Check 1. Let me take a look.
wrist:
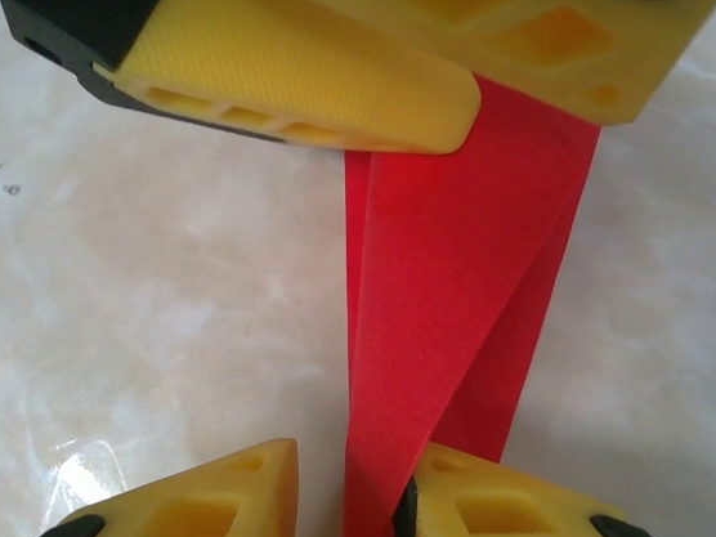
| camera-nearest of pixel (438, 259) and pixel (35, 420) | pixel (438, 259) |
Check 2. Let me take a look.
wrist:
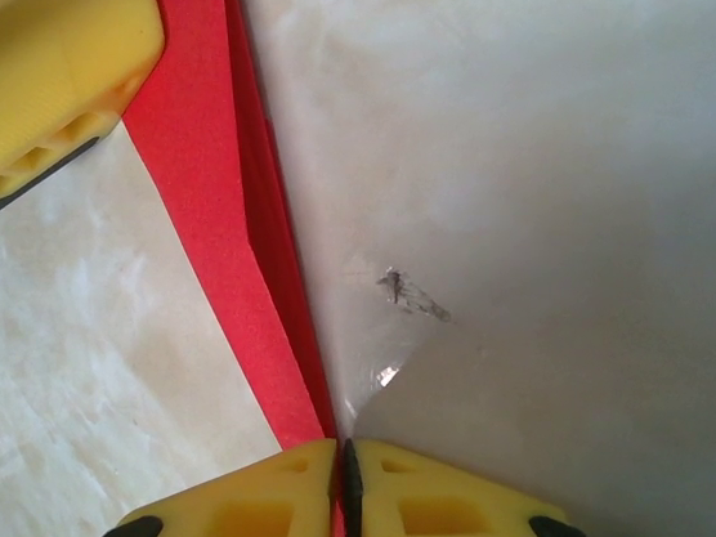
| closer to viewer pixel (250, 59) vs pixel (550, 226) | pixel (550, 226) |
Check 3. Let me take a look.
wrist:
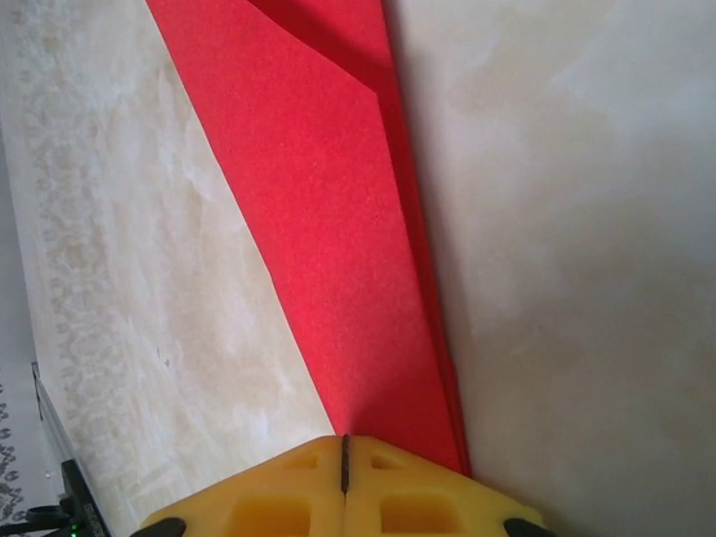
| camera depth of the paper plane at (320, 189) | 9 centimeters |
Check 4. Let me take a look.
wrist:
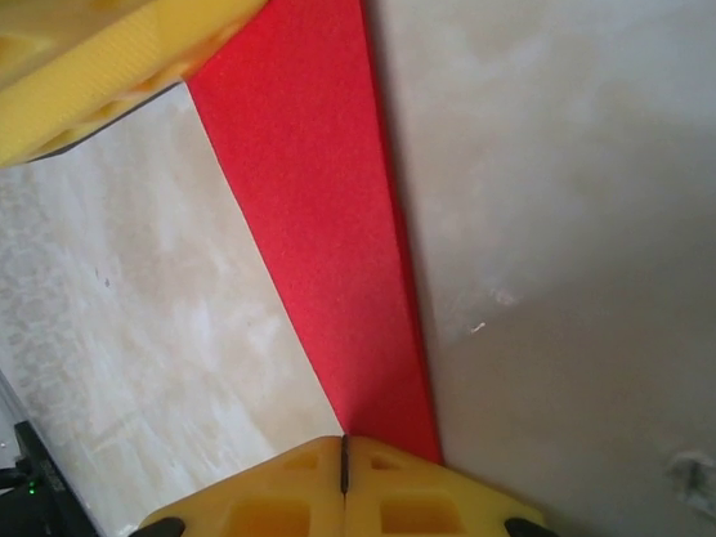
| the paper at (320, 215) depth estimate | 8 centimeters |
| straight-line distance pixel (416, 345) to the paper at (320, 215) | 3 centimeters |
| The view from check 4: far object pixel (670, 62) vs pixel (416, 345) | pixel (416, 345) |
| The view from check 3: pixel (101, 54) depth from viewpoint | 19 centimeters |
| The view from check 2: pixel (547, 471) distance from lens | 7 centimeters |
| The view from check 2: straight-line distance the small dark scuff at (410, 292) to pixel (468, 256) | 1 centimeter |
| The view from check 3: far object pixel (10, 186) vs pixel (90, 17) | pixel (10, 186) |
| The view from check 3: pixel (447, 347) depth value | 8 centimeters |
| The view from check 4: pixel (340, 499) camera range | 7 centimeters |
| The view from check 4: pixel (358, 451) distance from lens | 8 centimeters |
